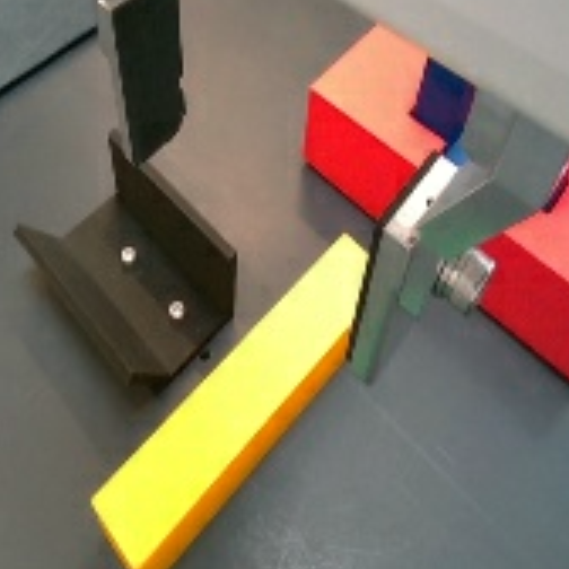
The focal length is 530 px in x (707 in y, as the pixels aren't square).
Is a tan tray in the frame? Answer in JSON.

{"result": false}

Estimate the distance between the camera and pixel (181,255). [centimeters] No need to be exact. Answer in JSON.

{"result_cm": 35}

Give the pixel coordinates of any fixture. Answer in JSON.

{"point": [130, 286]}

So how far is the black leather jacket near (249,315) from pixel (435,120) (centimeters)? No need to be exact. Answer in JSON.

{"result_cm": null}

